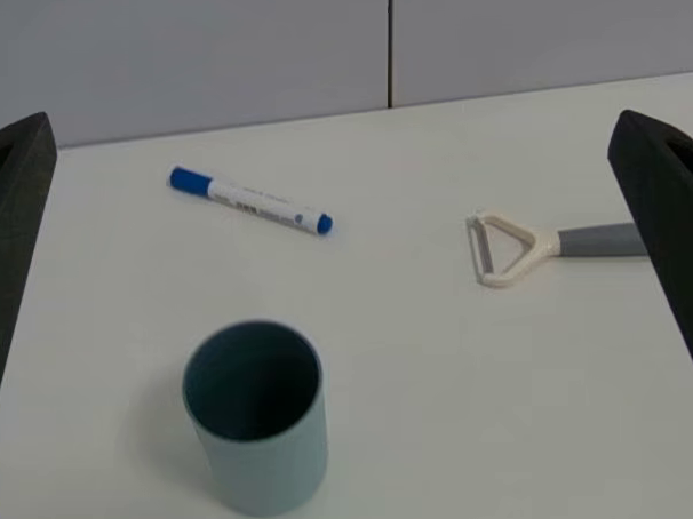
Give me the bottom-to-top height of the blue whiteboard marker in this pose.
1.8cm.

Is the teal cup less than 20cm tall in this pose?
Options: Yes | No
Yes

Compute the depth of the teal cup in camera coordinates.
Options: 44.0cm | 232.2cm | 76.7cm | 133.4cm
44.0cm

